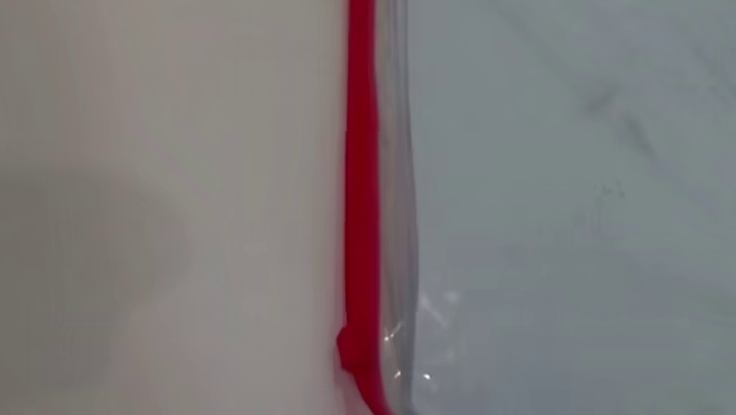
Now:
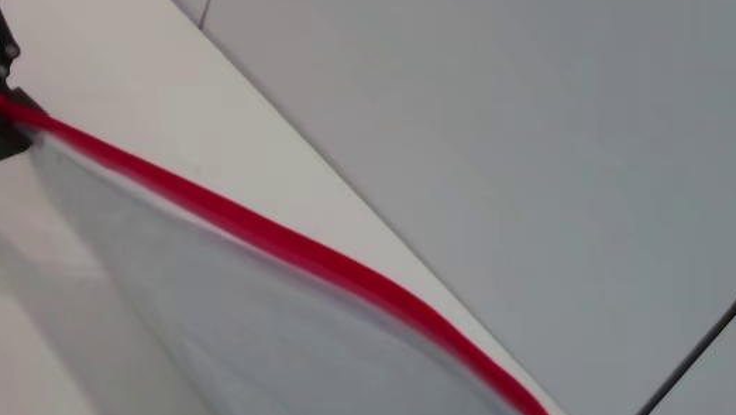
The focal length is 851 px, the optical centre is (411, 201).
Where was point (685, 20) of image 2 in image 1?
out of view
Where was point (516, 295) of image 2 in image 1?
out of view
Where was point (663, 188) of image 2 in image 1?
out of view
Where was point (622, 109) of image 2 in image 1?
out of view
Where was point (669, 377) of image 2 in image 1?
out of view
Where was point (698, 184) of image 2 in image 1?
out of view
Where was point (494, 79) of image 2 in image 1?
out of view
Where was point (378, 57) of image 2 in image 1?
out of view
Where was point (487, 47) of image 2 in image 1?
out of view
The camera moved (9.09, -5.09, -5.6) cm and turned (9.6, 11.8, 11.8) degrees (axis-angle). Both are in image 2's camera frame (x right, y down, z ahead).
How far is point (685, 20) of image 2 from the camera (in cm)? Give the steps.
Match in image 1: out of view, so can't triangulate
Depth ≈ 39.1 cm
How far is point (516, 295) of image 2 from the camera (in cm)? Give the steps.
Match in image 1: out of view, so can't triangulate
Depth ≈ 47.0 cm
